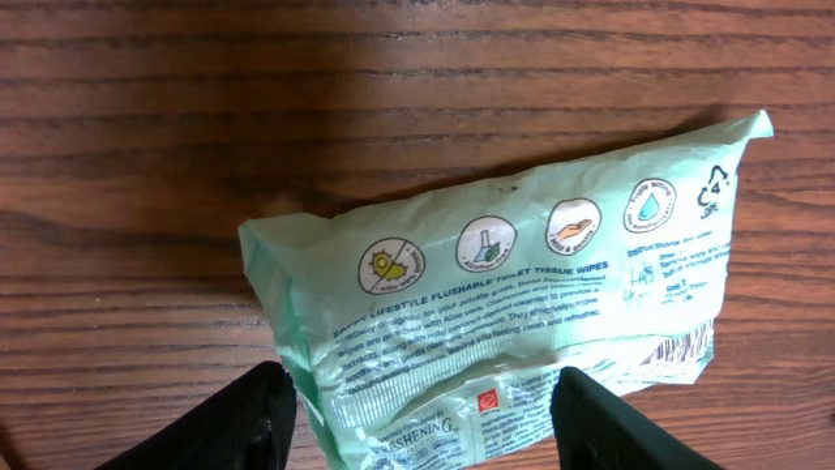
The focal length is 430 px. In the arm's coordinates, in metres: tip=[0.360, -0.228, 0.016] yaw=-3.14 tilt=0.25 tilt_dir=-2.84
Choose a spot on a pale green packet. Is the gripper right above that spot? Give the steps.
Pale green packet: pixel (476, 285)
Going straight down, the gripper lands at: (414, 385)
Offset right in the image ≈ 0.014 m
Offset up in the image ≈ 0.024 m
Image right, in the arm's axes = (cos(yaw), sin(yaw)) = (cos(-3.14), sin(-3.14)) = (-1.000, -0.002)
Image up, in the arm's axes = (-sin(yaw), cos(yaw)) = (0.002, -1.000)
Move = offset right · image right + offset up · image up = 0.014 · (-1.000, -0.002) + 0.024 · (0.002, -1.000) = (-0.014, -0.024) m
Target = tip + move = (0.360, -0.228) + (-0.014, -0.024) = (0.346, -0.252) m
Distance to move = √((-0.014)² + (-0.024)²) = 0.028 m
Lined up (within 0.02 m)? 0.028 ≥ 0.02, so no
